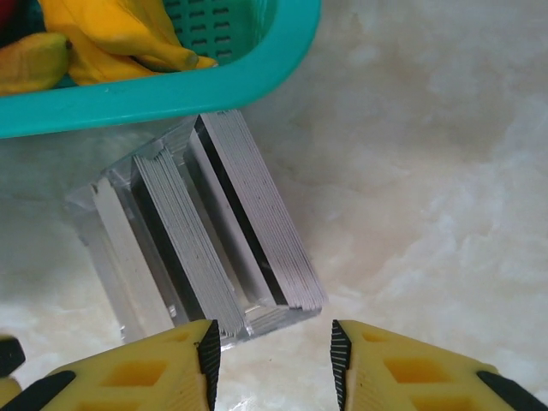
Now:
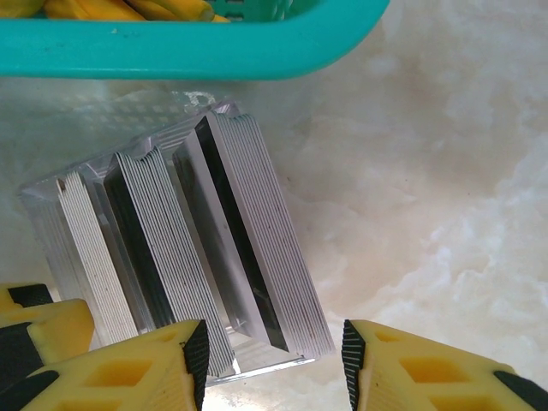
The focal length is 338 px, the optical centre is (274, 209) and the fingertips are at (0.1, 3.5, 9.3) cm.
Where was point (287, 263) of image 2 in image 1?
[281, 234]
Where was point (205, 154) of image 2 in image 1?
[206, 149]
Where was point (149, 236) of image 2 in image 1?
[165, 220]
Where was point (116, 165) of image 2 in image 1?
[135, 166]
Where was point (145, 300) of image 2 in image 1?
[169, 275]
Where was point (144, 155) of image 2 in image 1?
[156, 154]
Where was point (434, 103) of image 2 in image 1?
[417, 81]
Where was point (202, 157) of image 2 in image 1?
[203, 151]
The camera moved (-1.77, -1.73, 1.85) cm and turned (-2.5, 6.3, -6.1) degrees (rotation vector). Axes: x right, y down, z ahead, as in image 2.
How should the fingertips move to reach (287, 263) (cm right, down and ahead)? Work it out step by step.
Match in image 1: (281, 234)
Lens distortion: small
With the camera's turn undone = (281, 234) rotated by (2.5, -6.3, 6.1) degrees = (242, 218)
Disparity in x = 242 - 287 = -45 px
Pixels from centre = 242 - 274 = -32 px
Depth = (focal length * move right - pixels from centre * move ahead) / disparity = (338 * (-1.77) - (-32) * 1.85) / (-45) = (-598.26 - (-59.2)) / (-45) = -539.06 / (-45) = 12.0 cm
Right of the camera = (x - centre x) * depth / focal length = (287 - 274) * 12.0 / 338 = 0.5 cm
Down from the camera = (y - centre y) * depth / focal length = (263 - 209) * 12.0 / 338 = 1.9 cm
Offset = (right, down, depth) - fingertips = (0.5, 1.9, 12.0) - (0.1, 3.5, 9.3) = (0.4, -1.6, 2.7) cm
Between the fingers? no
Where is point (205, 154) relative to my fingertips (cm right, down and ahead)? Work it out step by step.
Match in image 1: (206, 149)
Lens distortion: small
With the camera's turn undone = (206, 149) rotated by (2.5, -6.3, 6.1) degrees = (173, 123)
Disparity in x = 173 - 205 = -32 px
Pixels from centre = 173 - 274 = -101 px
Depth = (focal length * move right - pixels from centre * move ahead) / disparity = (338 * (-1.77) - (-101) * 1.85) / (-32) = (-598.26 - (-186.85)) / (-32) = -411.41 / (-32) = 12.9 cm
Right of the camera = (x - centre x) * depth / focal length = (205 - 274) * 12.9 / 338 = -2.6 cm
Down from the camera = (y - centre y) * depth / focal length = (154 - 209) * 12.9 / 338 = -2.1 cm
Offset = (right, down, depth) - fingertips = (-2.6, -2.1, 12.9) - (0.1, 3.5, 9.3) = (-2.7, -5.6, 3.6) cm
Between the fingers? no
